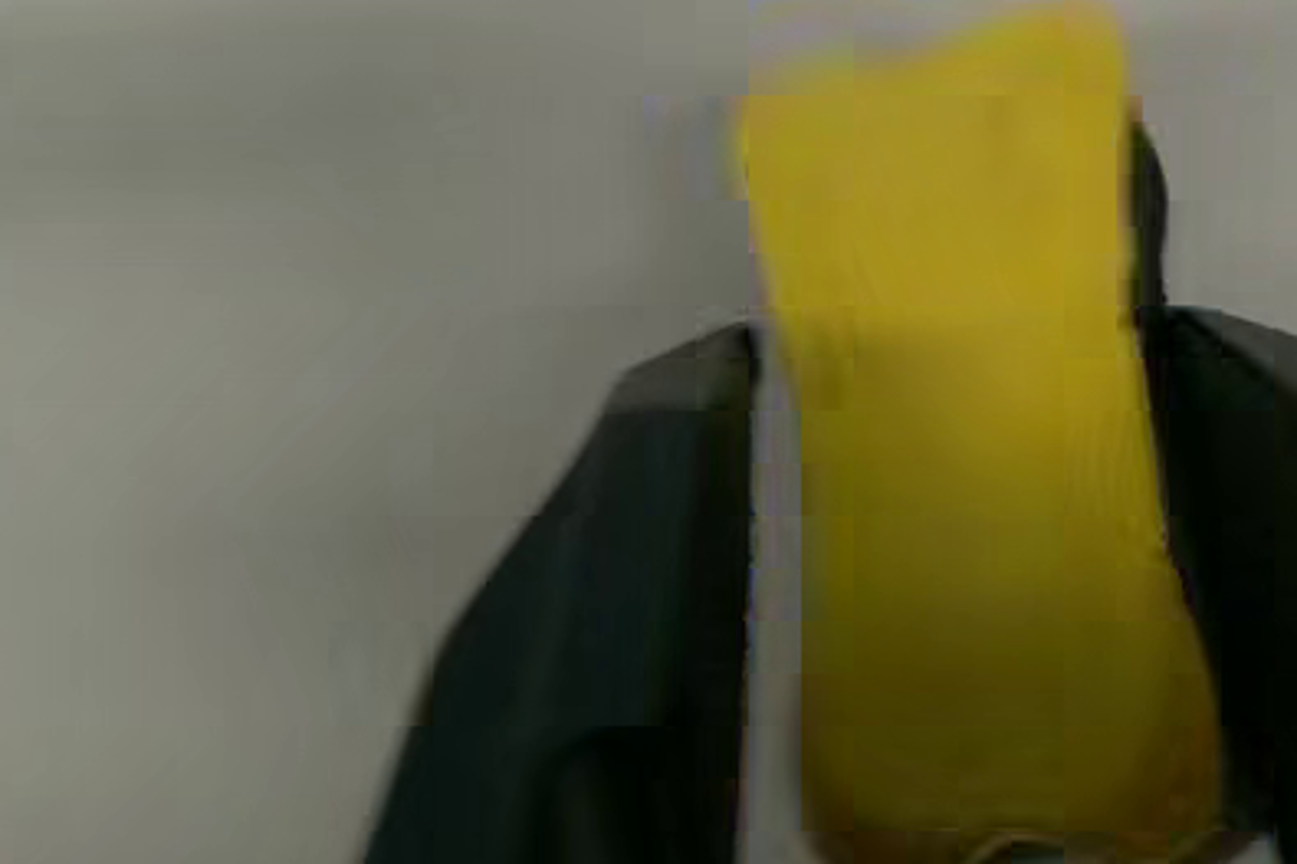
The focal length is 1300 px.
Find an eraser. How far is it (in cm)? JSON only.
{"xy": [973, 418], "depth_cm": 8.8}
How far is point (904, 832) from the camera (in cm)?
8.0
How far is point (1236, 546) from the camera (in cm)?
8.3
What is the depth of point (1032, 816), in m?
0.078
